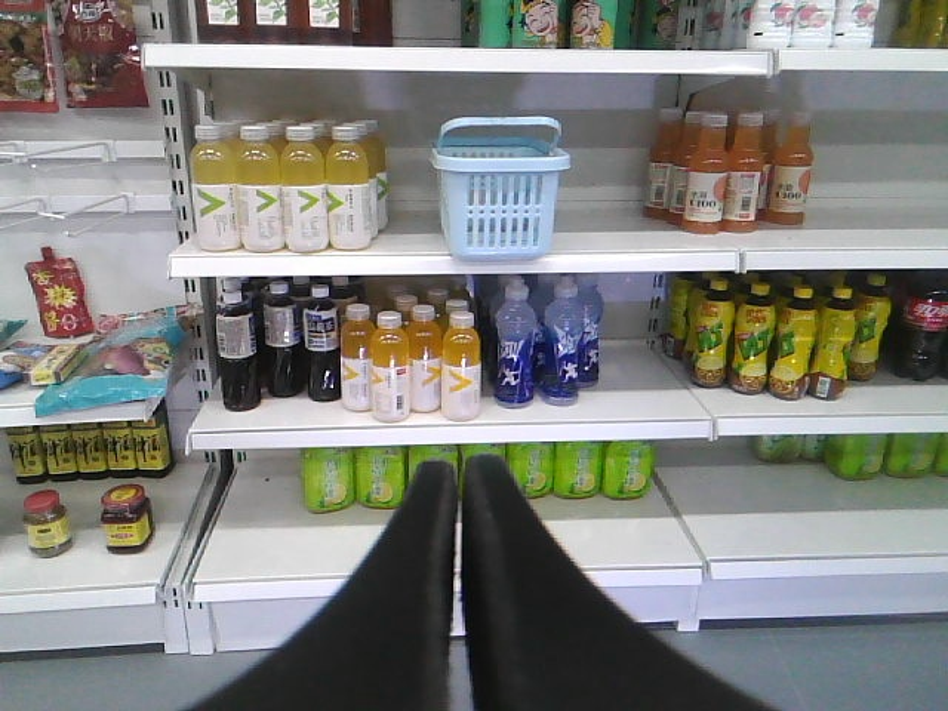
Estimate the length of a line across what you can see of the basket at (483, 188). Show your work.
Real span: about 15.5 cm
Edges: (440, 188), (557, 188)
Span in pixels = 557 - 440 = 117 px
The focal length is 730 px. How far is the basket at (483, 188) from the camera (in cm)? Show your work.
Distance from the camera = focal length * real span / span in pixels = 730 * 15.5 / 117 = 96.7 cm
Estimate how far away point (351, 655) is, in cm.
6.8
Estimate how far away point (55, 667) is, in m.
1.282
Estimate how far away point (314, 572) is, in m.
1.263
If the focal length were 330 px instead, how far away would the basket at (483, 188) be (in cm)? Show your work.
Distance from the camera = focal length * real span / span in pixels = 330 * 15.5 / 117 = 43.7 cm
